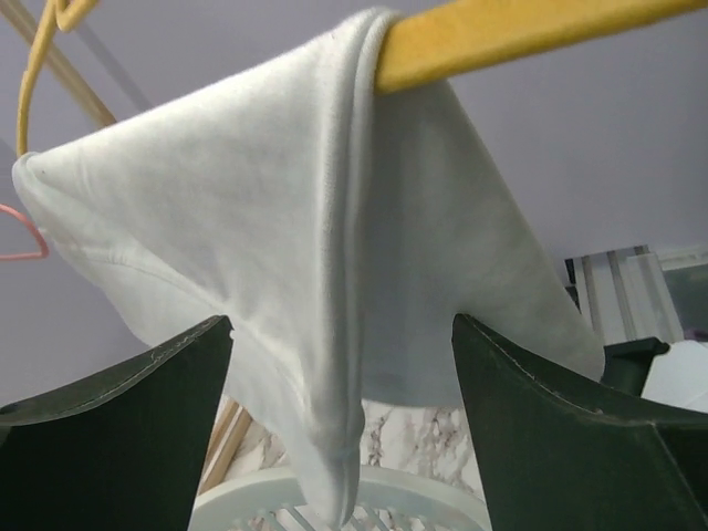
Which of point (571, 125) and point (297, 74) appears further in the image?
point (571, 125)

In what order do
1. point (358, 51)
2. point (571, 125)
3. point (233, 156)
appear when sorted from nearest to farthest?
1. point (358, 51)
2. point (233, 156)
3. point (571, 125)

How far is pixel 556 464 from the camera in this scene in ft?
0.23

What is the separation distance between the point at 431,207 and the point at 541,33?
0.167ft

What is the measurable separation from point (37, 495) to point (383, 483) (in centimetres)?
23.4

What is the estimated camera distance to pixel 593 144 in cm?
45.1

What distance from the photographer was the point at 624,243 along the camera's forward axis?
0.52 metres

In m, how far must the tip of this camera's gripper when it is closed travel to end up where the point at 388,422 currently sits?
0.39

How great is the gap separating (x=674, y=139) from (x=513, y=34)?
1.550 ft

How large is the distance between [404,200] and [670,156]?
18.15 inches

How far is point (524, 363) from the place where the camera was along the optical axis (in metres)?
0.10

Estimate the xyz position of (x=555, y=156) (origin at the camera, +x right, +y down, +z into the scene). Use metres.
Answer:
(0.218, -0.125, 0.471)

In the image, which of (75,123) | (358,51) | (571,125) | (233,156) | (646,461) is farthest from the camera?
(75,123)

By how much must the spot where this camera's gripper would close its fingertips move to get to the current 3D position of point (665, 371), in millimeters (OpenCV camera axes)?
(183, 39, 96)

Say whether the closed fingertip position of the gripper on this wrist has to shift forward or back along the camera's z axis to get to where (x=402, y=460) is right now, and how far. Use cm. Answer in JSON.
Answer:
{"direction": "forward", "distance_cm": 30.6}

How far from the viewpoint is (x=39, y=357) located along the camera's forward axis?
67.8 cm

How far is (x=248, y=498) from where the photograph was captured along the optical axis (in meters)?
0.32

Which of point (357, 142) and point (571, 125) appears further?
point (571, 125)

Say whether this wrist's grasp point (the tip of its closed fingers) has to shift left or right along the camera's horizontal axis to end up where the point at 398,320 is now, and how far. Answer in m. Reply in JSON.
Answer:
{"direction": "right", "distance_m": 0.020}

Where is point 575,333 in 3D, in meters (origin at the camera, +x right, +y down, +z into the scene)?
(0.073, 0.021, 0.143)

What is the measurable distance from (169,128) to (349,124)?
0.262 feet

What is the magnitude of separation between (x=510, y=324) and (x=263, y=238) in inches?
3.28

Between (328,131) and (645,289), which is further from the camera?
(645,289)

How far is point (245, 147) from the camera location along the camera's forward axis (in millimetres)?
119

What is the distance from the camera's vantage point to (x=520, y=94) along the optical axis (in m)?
0.44

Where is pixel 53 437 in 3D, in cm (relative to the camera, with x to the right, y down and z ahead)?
(-4.5, 2.5, 6.4)

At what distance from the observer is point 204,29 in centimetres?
48.3
